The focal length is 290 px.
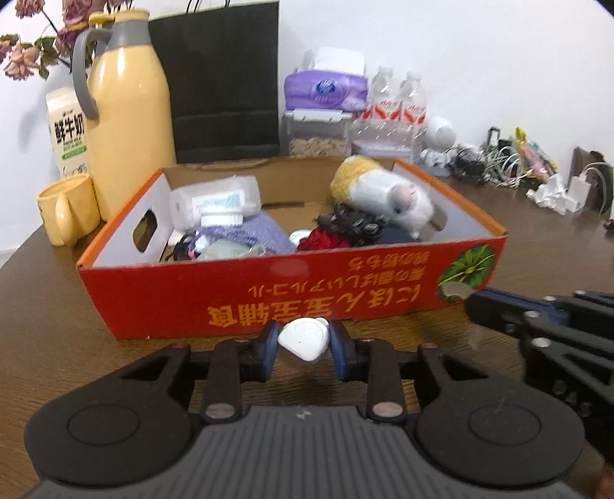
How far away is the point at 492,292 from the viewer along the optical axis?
0.512 ft

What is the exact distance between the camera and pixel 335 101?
1.352 feet

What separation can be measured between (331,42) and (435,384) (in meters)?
0.614

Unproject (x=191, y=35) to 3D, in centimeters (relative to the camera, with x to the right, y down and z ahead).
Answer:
(-19.1, -37.2, 34.6)

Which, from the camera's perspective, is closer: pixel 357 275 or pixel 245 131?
pixel 357 275

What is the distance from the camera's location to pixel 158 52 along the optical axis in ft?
1.152

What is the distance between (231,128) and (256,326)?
37.5 cm

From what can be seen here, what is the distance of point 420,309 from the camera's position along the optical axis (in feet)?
0.723

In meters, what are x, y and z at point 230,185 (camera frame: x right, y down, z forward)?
(-0.074, -0.072, 0.274)

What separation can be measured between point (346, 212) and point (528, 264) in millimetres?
265

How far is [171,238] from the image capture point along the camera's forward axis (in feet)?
0.945

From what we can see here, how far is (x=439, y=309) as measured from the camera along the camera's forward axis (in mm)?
225

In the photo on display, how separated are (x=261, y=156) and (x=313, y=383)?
0.405m

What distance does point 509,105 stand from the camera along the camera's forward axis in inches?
21.85

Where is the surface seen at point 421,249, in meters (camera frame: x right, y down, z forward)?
(0.077, -0.005, 0.180)

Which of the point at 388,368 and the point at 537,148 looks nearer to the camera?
the point at 388,368

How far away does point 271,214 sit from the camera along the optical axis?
1.203ft

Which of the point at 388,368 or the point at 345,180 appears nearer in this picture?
the point at 388,368

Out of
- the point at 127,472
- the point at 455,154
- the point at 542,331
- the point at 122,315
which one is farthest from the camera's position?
the point at 455,154

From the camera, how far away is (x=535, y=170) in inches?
22.05

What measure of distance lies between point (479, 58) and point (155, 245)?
791mm

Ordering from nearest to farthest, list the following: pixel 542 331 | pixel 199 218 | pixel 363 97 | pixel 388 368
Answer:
1. pixel 388 368
2. pixel 542 331
3. pixel 199 218
4. pixel 363 97

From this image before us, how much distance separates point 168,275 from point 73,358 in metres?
0.127
